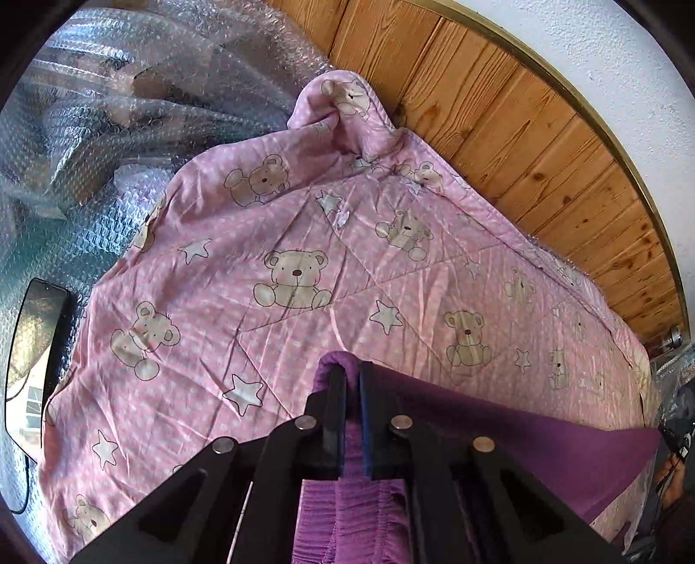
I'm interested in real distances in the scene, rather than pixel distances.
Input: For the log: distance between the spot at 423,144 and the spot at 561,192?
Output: 20.8 centimetres
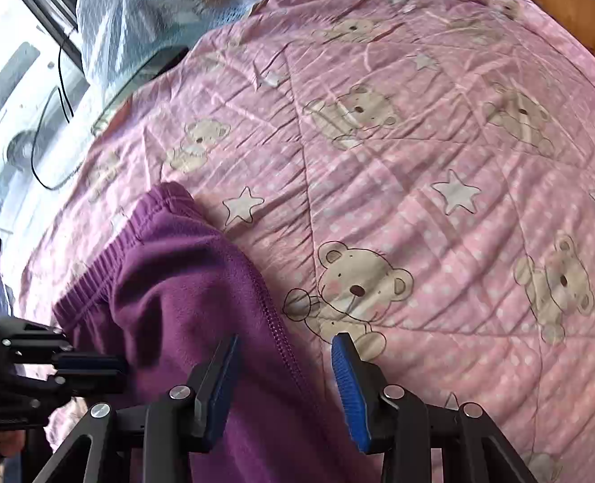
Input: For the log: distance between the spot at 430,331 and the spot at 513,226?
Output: 9.2 centimetres
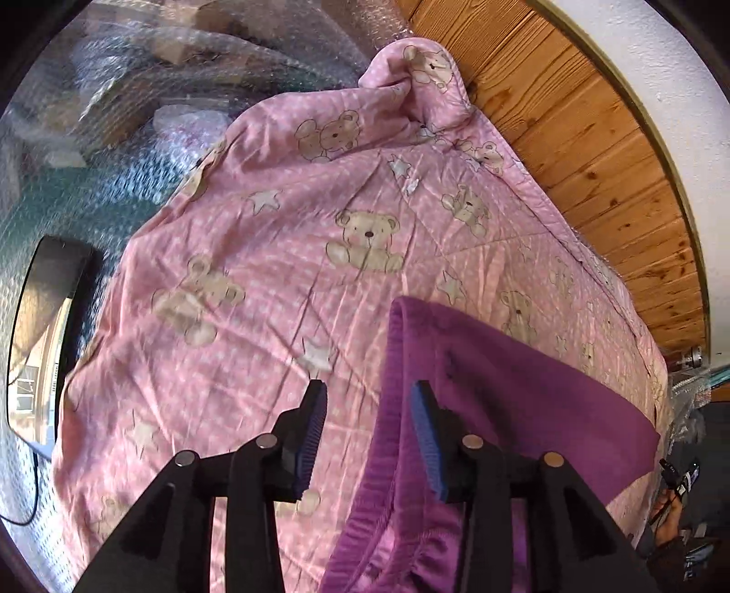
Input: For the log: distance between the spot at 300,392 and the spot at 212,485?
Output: 10.9 centimetres
